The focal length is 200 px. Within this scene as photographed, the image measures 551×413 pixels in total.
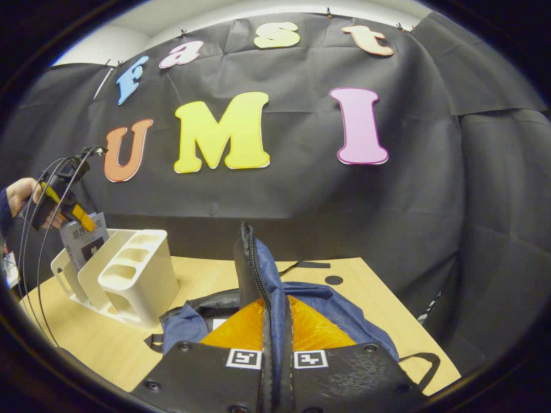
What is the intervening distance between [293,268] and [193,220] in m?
0.391

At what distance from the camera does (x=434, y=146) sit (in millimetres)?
509

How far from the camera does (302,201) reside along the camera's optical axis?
0.613 m

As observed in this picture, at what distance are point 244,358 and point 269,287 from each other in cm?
7.6

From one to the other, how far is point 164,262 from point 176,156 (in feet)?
1.455

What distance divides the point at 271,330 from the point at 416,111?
0.804 metres

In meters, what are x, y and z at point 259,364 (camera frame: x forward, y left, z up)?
(0.053, 0.006, -0.068)

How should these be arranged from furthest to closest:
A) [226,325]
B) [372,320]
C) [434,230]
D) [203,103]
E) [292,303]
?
[203,103]
[434,230]
[372,320]
[292,303]
[226,325]

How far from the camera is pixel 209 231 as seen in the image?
664 millimetres

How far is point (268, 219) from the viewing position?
0.634 metres

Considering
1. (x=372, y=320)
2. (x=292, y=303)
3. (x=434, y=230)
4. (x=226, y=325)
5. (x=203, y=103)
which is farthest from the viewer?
(x=203, y=103)

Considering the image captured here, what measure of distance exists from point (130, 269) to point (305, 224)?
20.34 inches

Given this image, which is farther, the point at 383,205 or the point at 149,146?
the point at 149,146

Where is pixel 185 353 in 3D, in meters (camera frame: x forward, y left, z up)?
(0.054, 0.038, -0.067)

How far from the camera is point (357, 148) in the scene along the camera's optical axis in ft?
1.805

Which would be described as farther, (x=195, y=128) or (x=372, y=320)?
(x=195, y=128)

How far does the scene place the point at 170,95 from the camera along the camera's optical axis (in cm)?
63.6

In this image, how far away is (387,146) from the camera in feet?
1.777

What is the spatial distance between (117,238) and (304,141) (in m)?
0.639

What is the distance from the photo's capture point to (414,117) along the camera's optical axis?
513 mm

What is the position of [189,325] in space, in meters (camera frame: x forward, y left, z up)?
(0.293, 0.166, -0.253)

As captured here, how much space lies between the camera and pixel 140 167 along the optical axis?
67.1 centimetres
